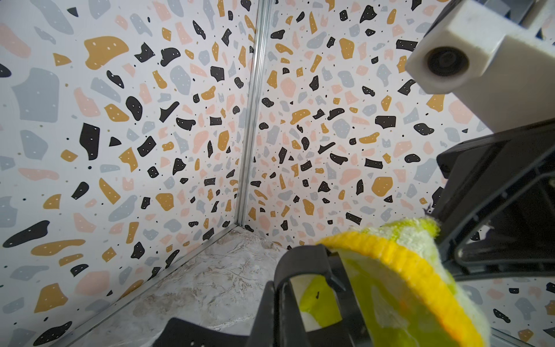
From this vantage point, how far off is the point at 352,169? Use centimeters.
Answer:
64.2 cm
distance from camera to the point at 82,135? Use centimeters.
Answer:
33.2 cm
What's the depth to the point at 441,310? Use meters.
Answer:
0.077 m
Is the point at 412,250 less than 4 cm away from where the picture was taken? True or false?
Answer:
false
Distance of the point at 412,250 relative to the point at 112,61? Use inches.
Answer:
19.2 in
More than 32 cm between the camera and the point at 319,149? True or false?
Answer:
true
